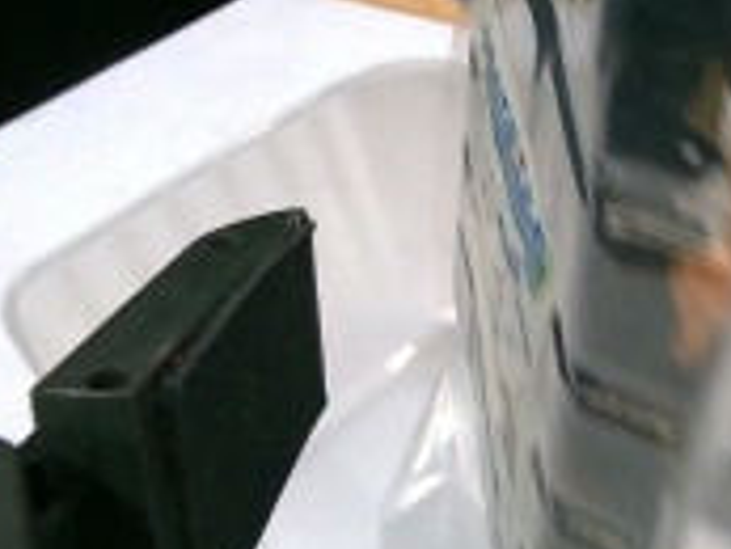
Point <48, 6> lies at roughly 116.4 centimetres from the camera.
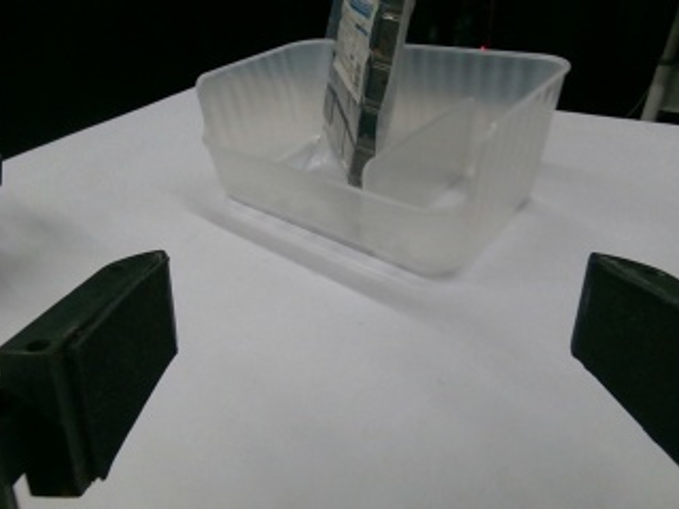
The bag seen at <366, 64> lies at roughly 27.0 centimetres from the camera.
